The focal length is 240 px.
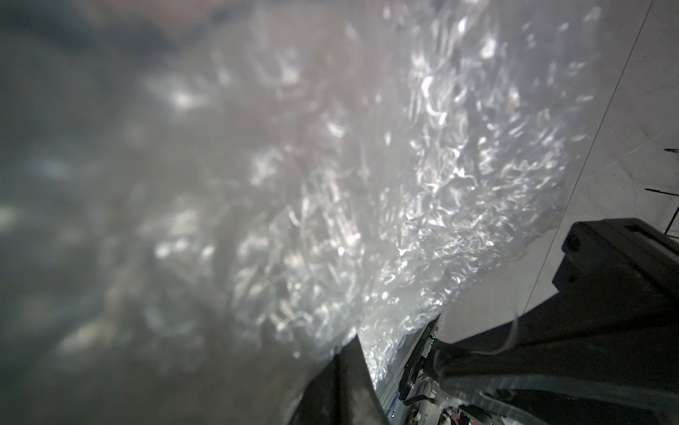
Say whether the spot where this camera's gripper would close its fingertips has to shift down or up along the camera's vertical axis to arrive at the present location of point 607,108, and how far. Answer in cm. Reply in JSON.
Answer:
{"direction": "up", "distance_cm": 25.1}

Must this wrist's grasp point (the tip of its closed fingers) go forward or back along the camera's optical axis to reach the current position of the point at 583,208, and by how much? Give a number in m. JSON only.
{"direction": "forward", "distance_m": 0.467}

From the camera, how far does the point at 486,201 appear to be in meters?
0.09

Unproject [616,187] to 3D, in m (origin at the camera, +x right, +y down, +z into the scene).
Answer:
(0.618, -0.038, 0.525)

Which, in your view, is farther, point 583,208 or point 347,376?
point 583,208

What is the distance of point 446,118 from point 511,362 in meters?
0.09

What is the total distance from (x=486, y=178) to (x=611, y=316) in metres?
0.06

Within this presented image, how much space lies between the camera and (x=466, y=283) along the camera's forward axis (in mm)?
115

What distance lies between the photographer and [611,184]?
1.734ft

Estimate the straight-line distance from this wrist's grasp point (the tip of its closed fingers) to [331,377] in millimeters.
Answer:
29

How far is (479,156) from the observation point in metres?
0.08

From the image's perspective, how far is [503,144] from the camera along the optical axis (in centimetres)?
7.7

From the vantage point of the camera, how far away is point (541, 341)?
3.31 inches

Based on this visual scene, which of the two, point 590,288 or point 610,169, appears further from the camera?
point 610,169

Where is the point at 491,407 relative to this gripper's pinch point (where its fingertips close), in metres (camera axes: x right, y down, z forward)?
(0.069, 0.034, 0.011)

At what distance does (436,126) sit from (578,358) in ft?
0.28

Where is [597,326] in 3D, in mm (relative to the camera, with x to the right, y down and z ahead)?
(86, 37, 79)

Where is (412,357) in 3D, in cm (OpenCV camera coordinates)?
(12.4, 23.5, 39.4)

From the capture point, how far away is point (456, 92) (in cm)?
6.4

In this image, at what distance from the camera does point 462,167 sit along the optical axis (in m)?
0.07

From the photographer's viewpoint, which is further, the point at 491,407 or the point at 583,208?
the point at 583,208

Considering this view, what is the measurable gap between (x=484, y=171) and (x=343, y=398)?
78 mm

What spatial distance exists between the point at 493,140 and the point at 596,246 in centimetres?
7.5

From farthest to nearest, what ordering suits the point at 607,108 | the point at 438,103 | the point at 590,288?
1. the point at 607,108
2. the point at 590,288
3. the point at 438,103

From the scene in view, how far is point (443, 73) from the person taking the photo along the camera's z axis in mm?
61

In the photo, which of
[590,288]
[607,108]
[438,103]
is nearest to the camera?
[438,103]

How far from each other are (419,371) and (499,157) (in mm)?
467
